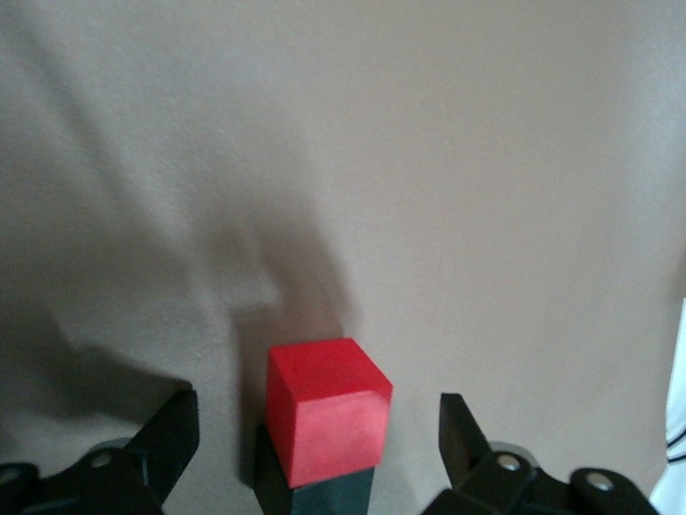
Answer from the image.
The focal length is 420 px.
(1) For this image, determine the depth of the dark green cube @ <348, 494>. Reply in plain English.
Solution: The camera is 5.7 in from the dark green cube @ <348, 494>.
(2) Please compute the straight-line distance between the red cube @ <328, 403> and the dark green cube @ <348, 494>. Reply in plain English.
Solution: Roughly 1.6 in in a straight line.
